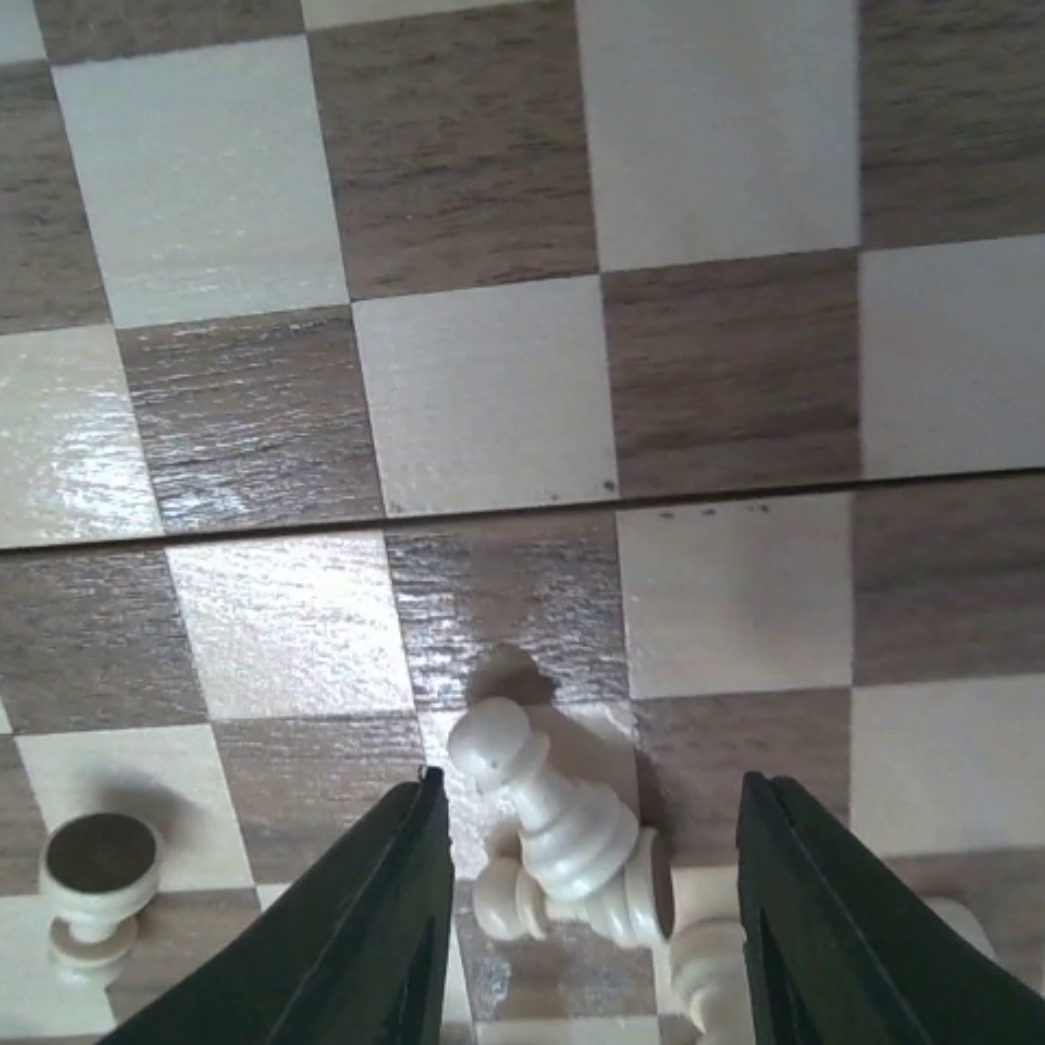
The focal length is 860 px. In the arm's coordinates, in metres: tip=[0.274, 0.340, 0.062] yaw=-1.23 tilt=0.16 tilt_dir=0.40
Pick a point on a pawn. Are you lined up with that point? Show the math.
Pawn: at (575, 821)
Spot straight below the gripper: (595, 708)
Error right in the image: about -0.003 m
Error up in the image: about -0.011 m
Image right, in the arm's axes = (cos(yaw), sin(yaw)) = (cos(-1.23), sin(-1.23)) = (0.334, -0.942)
Image up, in the arm's axes = (-sin(yaw), cos(yaw)) = (0.942, 0.334)
Move = error right * image right + error up * image up = -0.003 * (0.334, -0.942) + (-0.011) * (0.942, 0.334) = (-0.011, -0.001) m
New position = tip + move = (0.274, 0.340) + (-0.011, -0.001) = (0.263, 0.339) m
Length of the move = sqrt((-0.011)^2 + (-0.001)^2) = 0.011 m
Lined up (within 0.02 m)? 0.011 < 0.02, so yes
